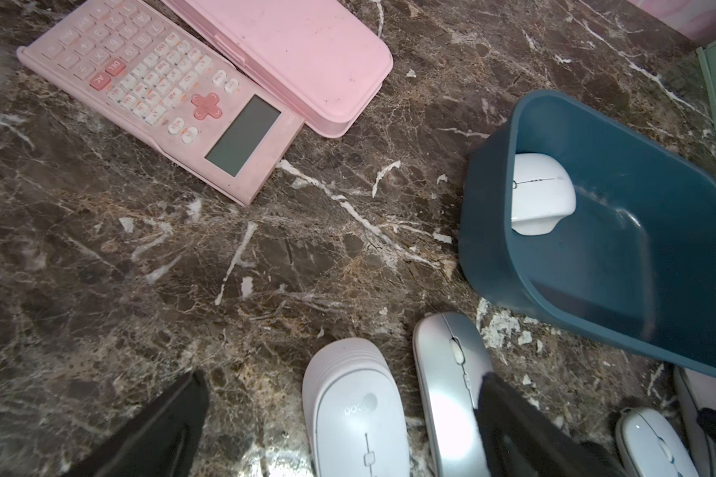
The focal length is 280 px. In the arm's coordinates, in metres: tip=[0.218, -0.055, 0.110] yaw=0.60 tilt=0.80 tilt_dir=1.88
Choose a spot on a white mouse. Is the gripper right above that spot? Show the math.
White mouse: pixel (355, 412)
Going straight down, the gripper lands at: (297, 352)
Error right in the picture ≈ 0.030 m
Error up in the picture ≈ -0.028 m
Picture right, in the arm's axes = (cos(yaw), sin(yaw)) = (cos(0.60), sin(0.60)) = (0.825, 0.565)
Picture up, in the arm's axes = (-sin(yaw), cos(yaw)) = (-0.565, 0.825)
Move = error right × picture right + error up × picture up = 0.030 × (0.825, 0.565) + (-0.028) × (-0.565, 0.825) = (0.041, -0.006) m
New position = tip + move = (0.218, -0.055) + (0.041, -0.006) = (0.259, -0.061) m
Distance to move = √(0.041² + (-0.006)²) = 0.041 m
Lined up (within 0.02 m)? 0.041 ≥ 0.02, so no
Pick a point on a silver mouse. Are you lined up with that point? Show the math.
Silver mouse: pixel (452, 368)
Going straight down, the gripper lands at: (297, 352)
Error right in the picture ≈ 0.103 m
Error up in the picture ≈ -0.011 m
Picture right, in the arm's axes = (cos(yaw), sin(yaw)) = (cos(0.60), sin(0.60)) = (0.825, 0.565)
Picture up, in the arm's axes = (-sin(yaw), cos(yaw)) = (-0.565, 0.825)
Move = error right × picture right + error up × picture up = 0.103 × (0.825, 0.565) + (-0.011) × (-0.565, 0.825) = (0.091, 0.049) m
New position = tip + move = (0.218, -0.055) + (0.091, 0.049) = (0.309, -0.006) m
Distance to move = √(0.091² + 0.049²) = 0.103 m
Lined up (within 0.02 m)? 0.103 ≥ 0.02, so no
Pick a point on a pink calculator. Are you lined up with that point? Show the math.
Pink calculator: pixel (154, 87)
Going straight down, the gripper lands at: (297, 352)
Error right in the picture ≈ -0.103 m
Error up in the picture ≈ 0.158 m
Picture right, in the arm's axes = (cos(yaw), sin(yaw)) = (cos(0.60), sin(0.60)) = (0.825, 0.565)
Picture up, in the arm's axes = (-sin(yaw), cos(yaw)) = (-0.565, 0.825)
Move = error right × picture right + error up × picture up = -0.103 × (0.825, 0.565) + 0.158 × (-0.565, 0.825) = (-0.174, 0.072) m
New position = tip + move = (0.218, -0.055) + (-0.174, 0.072) = (0.044, 0.017) m
Distance to move = √((-0.174)² + 0.072²) = 0.188 m
Lined up (within 0.02 m)? 0.188 ≥ 0.02, so no
